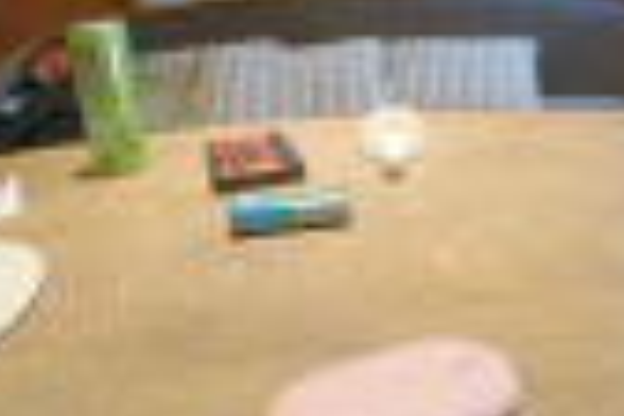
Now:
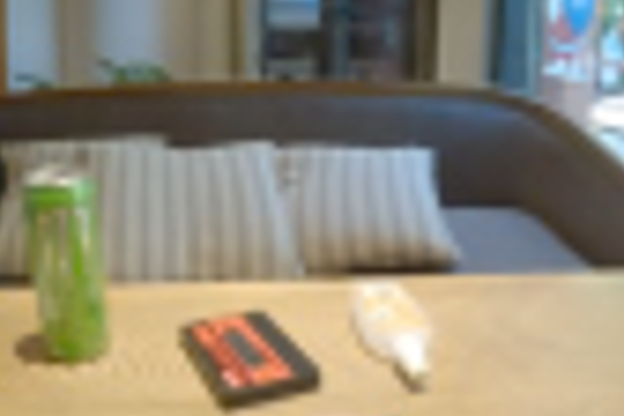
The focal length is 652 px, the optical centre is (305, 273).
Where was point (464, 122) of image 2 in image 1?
[564, 12]
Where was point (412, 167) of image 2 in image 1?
[513, 55]
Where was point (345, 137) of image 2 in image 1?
[448, 31]
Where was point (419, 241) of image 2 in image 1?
hidden
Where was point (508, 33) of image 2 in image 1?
out of view
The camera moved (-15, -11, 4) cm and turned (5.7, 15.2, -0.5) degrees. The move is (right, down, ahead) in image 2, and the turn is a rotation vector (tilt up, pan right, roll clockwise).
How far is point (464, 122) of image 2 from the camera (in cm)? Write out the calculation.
Same point in image 1: (564, 12)
Lens distortion: too large to triangulate
Depth ≈ 152.7 cm
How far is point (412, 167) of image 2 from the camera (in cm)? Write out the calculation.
Same point in image 1: (513, 55)
Lens distortion: too large to triangulate
Depth ≈ 142.7 cm
